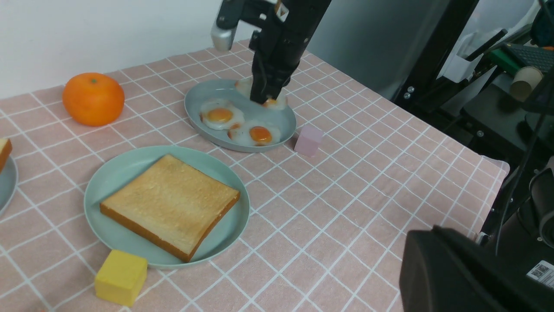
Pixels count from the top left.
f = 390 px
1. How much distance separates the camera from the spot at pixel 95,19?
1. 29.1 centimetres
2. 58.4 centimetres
2. 58.4 centimetres
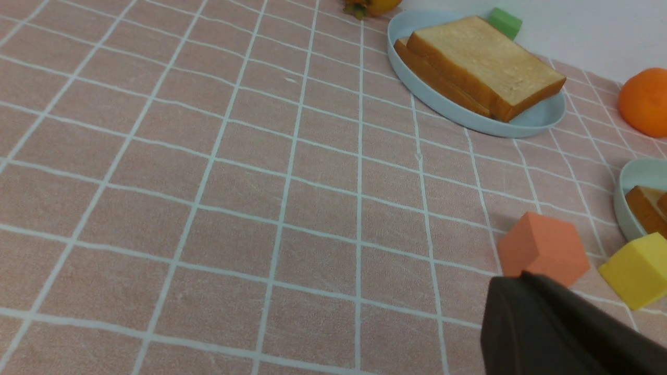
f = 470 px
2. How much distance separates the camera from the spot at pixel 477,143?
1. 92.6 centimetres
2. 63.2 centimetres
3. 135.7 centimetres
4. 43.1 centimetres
4. 43.1 centimetres
